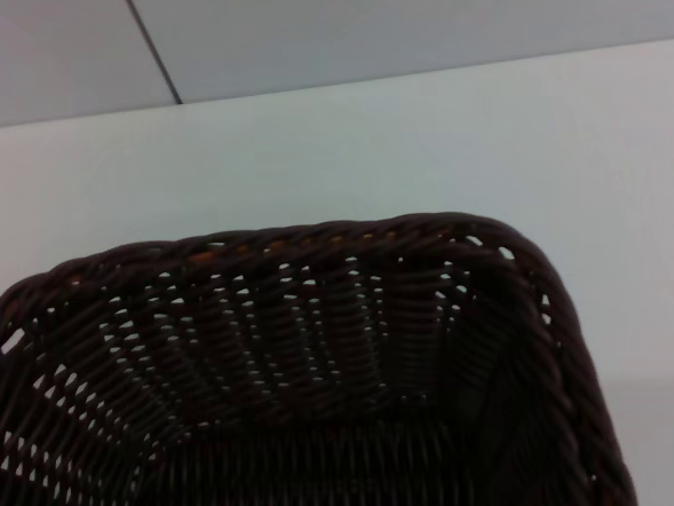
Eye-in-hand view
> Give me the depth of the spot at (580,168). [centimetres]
I'd estimate 37.2 cm.
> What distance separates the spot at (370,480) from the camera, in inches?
It's 11.6 in away.
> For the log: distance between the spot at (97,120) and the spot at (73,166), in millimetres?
Around 36 mm, point to point.
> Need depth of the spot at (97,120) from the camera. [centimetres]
44.6 cm or so.
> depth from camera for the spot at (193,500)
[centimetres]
I'd say 30.2 cm.
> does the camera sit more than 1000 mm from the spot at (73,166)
No
